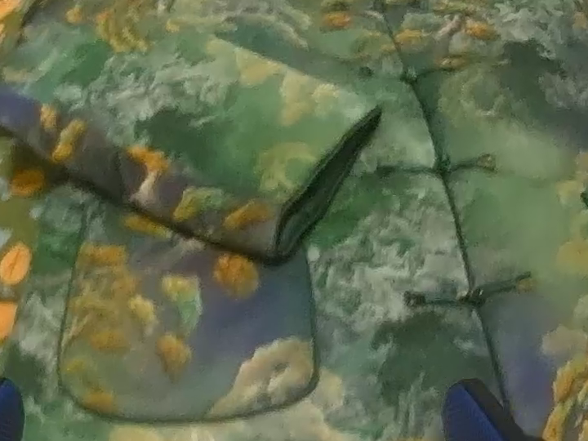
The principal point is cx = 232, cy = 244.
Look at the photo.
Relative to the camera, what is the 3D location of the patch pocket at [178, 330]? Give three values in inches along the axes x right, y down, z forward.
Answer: (-1.1, 1.7, 10.8)
